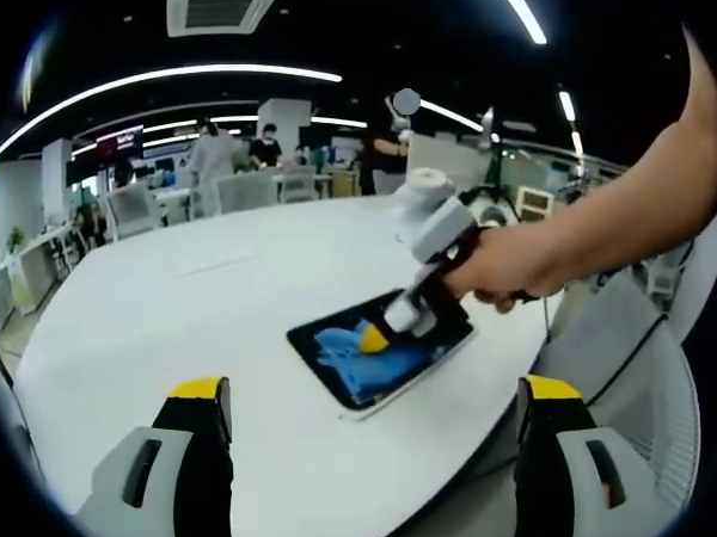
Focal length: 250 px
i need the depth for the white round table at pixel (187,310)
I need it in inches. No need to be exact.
Somewhere near 14 inches.
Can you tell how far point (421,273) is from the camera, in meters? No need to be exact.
Around 0.22 meters.
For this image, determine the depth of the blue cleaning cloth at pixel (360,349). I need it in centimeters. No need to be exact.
Roughly 28 centimeters from the viewpoint.
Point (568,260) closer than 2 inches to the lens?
no
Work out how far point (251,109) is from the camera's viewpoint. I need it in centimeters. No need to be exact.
Maybe 432 centimeters.
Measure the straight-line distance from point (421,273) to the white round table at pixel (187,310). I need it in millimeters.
Estimated: 380 millimeters.
